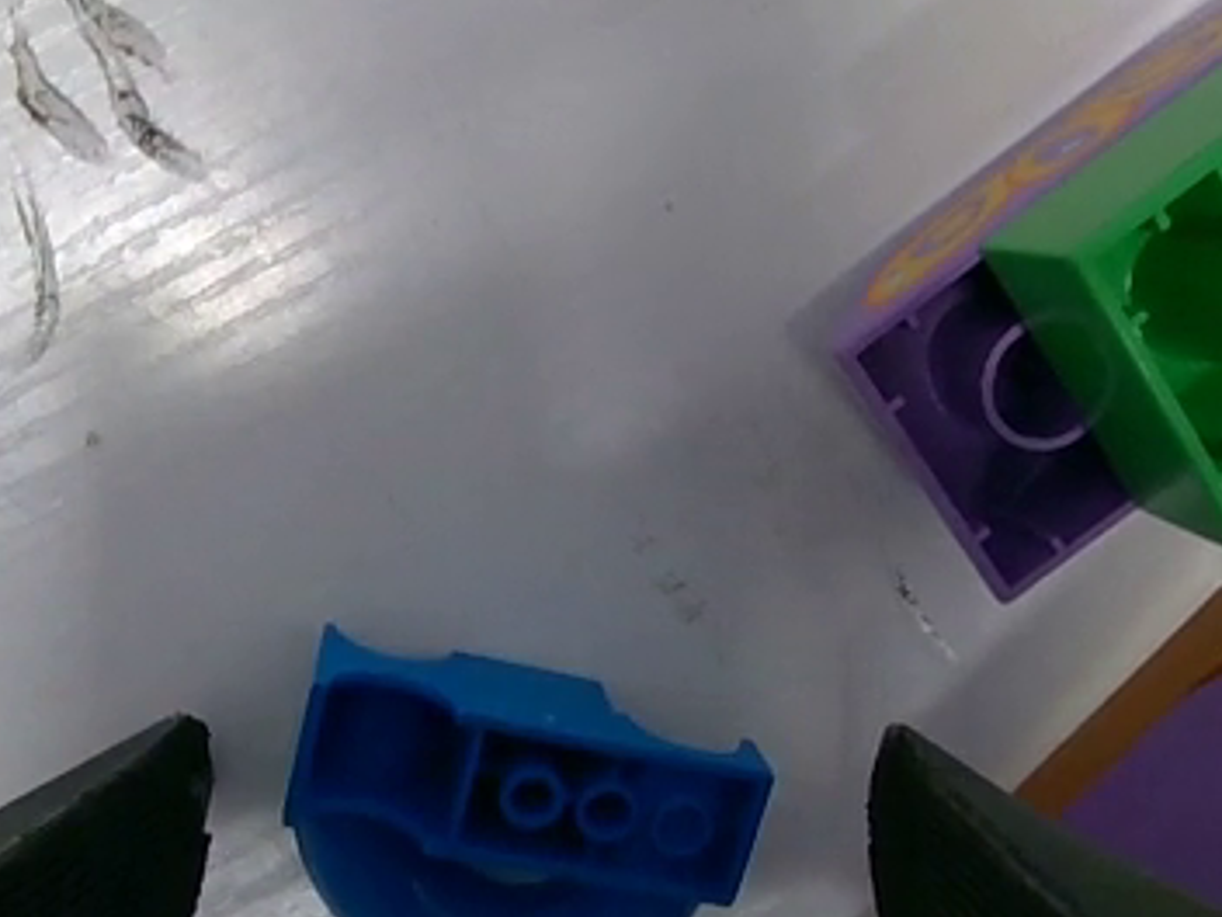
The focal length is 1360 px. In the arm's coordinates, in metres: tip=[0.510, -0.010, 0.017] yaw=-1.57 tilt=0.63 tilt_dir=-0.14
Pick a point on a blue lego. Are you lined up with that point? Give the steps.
Blue lego: at (501, 835)
Where the gripper would land if lowered straight down: (531, 746)
Offset right in the image ≈ -0.003 m
Offset up in the image ≈ -0.006 m
Image right, in the arm's axes = (cos(yaw), sin(yaw)) = (cos(-1.57), sin(-1.57)) = (0.001, -1.000)
Image up, in the arm's axes = (-sin(yaw), cos(yaw)) = (1.000, 0.001)
Move = offset right × image right + offset up × image up = -0.003 × (0.001, -1.000) + (-0.006) × (1.000, 0.001) = (-0.006, 0.003) m
Target = tip + move = (0.510, -0.010) + (-0.006, 0.003) = (0.504, -0.007) m
Distance to move = √((-0.006)² + 0.003²) = 0.007 m
Lined up (within 0.02 m)? 0.007 < 0.02, so yes
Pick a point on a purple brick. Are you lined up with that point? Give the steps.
Purple brick: at (932, 349)
Where the gripper would land if lowered straight down: (531, 746)
Offset right in the image ≈ 0.037 m
Offset up in the image ≈ 0.044 m
Image right, in the arm's axes = (cos(yaw), sin(yaw)) = (cos(-1.57), sin(-1.57)) = (0.001, -1.000)
Image up, in the arm's axes = (-sin(yaw), cos(yaw)) = (1.000, 0.001)
Move = offset right × image right + offset up × image up = 0.037 × (0.001, -1.000) + 0.044 × (1.000, 0.001) = (0.044, -0.037) m
Target = tip + move = (0.510, -0.010) + (0.044, -0.037) = (0.554, -0.047) m
Distance to move = √(0.044² + (-0.037)²) = 0.057 m
Lined up (within 0.02 m)? 0.057 ≥ 0.02, so no
